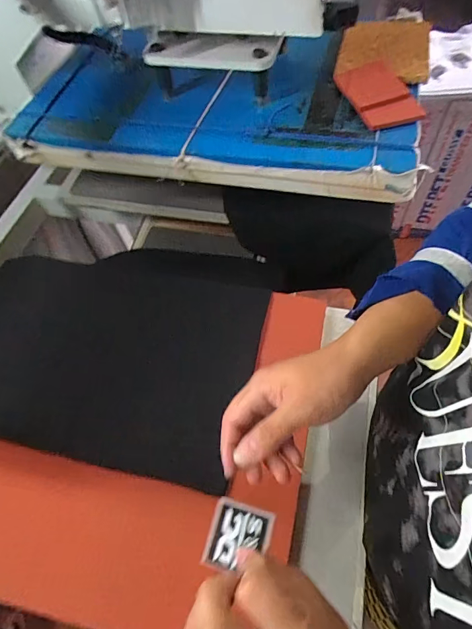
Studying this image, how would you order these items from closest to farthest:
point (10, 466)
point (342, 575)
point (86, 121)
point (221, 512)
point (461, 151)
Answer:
point (221, 512)
point (342, 575)
point (10, 466)
point (86, 121)
point (461, 151)

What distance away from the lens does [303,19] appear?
0.453m

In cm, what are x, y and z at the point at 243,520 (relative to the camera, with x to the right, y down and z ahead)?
(0.7, 14.7, 27.9)

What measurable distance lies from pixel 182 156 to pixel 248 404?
37.9 centimetres

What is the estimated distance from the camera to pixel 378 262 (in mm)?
687

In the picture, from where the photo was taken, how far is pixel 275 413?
0.277 metres

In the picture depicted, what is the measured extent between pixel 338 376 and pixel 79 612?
1.122ft

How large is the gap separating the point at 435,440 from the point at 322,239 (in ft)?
1.514

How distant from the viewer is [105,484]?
0.445 m

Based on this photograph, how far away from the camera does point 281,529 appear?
413 mm

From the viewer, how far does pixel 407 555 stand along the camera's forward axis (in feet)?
0.970

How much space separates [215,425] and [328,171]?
425 mm

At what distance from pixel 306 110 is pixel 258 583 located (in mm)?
567

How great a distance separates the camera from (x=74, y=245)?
1190 millimetres

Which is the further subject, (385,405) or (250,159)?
(250,159)

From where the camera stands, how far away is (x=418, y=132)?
0.490 m

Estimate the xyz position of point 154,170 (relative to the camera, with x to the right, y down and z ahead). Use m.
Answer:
(-0.121, -0.218, 0.580)

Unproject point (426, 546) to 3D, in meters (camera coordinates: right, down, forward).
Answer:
(0.138, 0.166, 0.271)

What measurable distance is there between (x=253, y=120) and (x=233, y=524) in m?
0.504

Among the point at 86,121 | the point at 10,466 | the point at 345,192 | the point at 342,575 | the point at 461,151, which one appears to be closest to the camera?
the point at 342,575

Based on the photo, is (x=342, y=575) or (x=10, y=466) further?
(x=10, y=466)

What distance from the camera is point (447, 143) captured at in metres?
1.265

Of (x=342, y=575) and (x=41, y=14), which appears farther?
(x=41, y=14)
